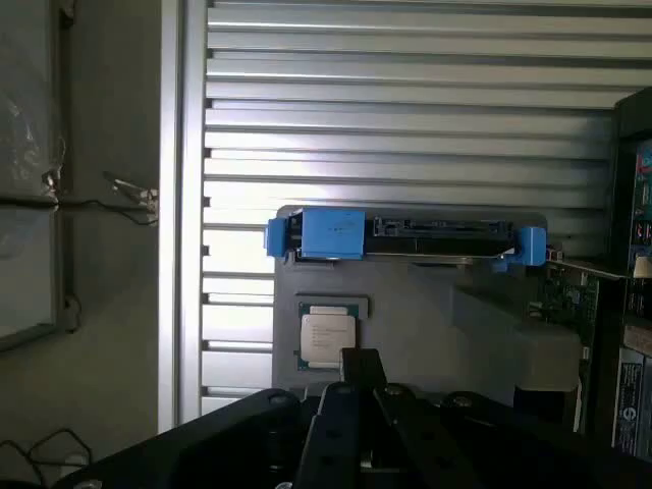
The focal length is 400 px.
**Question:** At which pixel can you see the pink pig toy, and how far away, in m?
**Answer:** not visible

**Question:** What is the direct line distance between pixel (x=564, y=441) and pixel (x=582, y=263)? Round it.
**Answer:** 0.19 meters

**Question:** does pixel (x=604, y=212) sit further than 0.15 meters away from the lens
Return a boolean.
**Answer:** true

